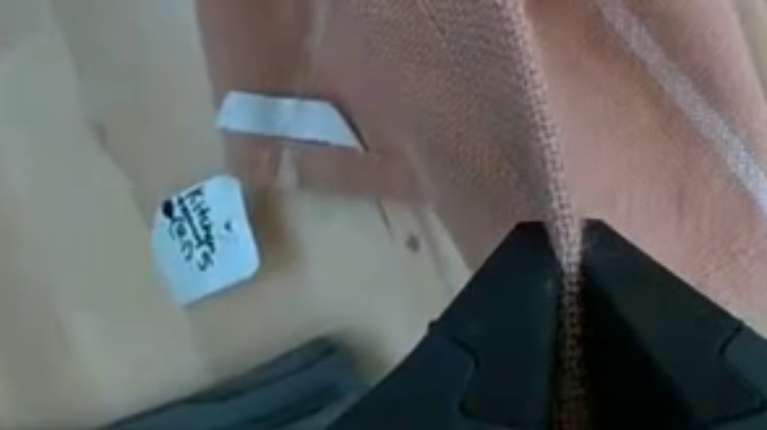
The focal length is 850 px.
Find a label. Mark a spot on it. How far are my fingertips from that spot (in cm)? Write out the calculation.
Where the fingertips would meet: pixel (567, 262), depth: about 10.9 cm
Label: pixel (204, 243), depth: about 29.4 cm
Forward = object depth - fingertip depth = 29.4 - 10.9 = 18.5 cm
Right of the fingertips: about -10.8 cm
Down from the fingertips: about 2.5 cm
Distance = sqrt(forward^2 + right^2 + down^2) = sqrt(18.5^2 + (-10.8)^2 + 2.5^2) = 21.6 cm
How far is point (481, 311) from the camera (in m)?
0.08
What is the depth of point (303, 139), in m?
0.28
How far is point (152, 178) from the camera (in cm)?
30.0
